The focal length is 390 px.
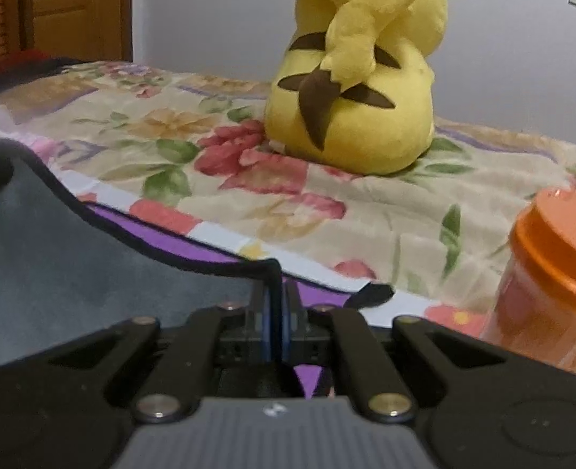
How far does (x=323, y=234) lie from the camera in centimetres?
38.7

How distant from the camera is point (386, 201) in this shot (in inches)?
17.88

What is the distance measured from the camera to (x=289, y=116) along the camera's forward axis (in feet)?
1.589

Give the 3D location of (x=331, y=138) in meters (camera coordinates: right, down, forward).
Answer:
(0.053, -0.117, 0.470)

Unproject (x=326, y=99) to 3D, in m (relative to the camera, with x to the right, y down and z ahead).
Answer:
(0.045, -0.156, 0.439)

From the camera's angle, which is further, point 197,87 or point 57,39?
point 57,39

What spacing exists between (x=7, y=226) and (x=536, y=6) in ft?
5.028

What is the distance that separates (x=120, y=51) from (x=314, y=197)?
1.652 meters

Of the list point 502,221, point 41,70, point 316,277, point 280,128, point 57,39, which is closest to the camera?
point 316,277

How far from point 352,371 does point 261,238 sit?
0.306 metres

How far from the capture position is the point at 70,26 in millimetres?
1306

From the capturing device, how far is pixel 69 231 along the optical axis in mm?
193

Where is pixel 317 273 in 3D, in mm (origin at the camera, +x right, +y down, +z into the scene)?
(23, 31, 307)

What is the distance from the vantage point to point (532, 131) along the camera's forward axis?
4.079 feet

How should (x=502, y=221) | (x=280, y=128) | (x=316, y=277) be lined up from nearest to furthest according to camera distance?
(x=316, y=277)
(x=502, y=221)
(x=280, y=128)

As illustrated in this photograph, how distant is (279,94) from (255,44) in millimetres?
1180

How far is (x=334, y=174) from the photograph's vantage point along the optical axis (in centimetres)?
47.5

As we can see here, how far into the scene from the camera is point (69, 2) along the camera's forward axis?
1244 mm

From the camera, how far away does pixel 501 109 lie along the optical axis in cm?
125.4

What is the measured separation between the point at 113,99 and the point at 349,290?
0.619m

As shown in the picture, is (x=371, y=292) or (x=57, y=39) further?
(x=57, y=39)

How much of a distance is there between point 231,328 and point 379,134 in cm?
41.6

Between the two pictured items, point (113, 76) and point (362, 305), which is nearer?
point (362, 305)
